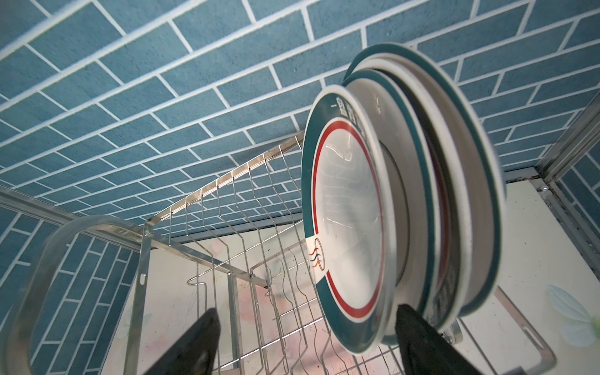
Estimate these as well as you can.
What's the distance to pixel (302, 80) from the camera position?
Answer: It's roughly 30.8 centimetres from the lens.
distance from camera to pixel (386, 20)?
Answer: Depth: 25.4 centimetres.
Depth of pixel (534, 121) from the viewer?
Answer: Approximately 38.6 centimetres.
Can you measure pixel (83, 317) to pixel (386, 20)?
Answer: Roughly 94.2 centimetres.
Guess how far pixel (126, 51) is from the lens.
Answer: Pixel (126, 51) sits about 27.0 centimetres away.
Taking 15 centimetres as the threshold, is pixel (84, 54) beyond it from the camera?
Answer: Yep.
